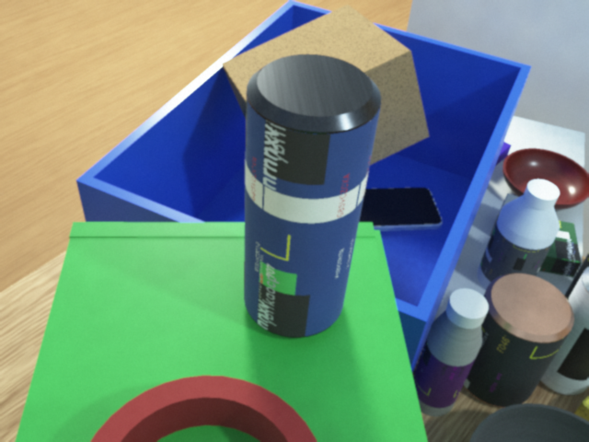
point [447, 290] to the bowl @ [549, 170] dist: 268 millimetres
distance to the bowl @ [549, 170] minus distance to the can @ [305, 188]: 583 millimetres
point [447, 290] camera range: 679 millimetres
the bottle @ [450, 352] depth: 505 millimetres
less depth (point [131, 120] vs point [542, 415]): point [542, 415]
lens-to-point [360, 238] distance: 374 millimetres
